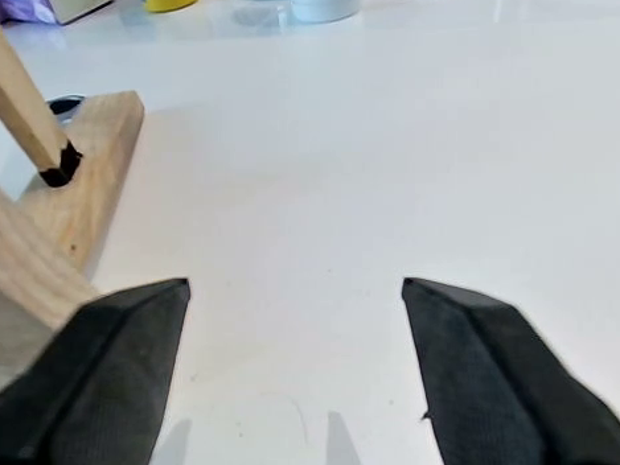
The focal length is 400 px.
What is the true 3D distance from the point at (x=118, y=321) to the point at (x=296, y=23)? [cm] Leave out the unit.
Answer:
40.9
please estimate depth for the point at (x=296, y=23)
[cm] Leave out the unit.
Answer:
41.3
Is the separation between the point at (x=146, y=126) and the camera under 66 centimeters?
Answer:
Yes
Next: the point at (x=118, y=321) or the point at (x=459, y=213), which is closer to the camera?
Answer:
point at (x=118, y=321)
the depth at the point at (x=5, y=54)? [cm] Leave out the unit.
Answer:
18.0
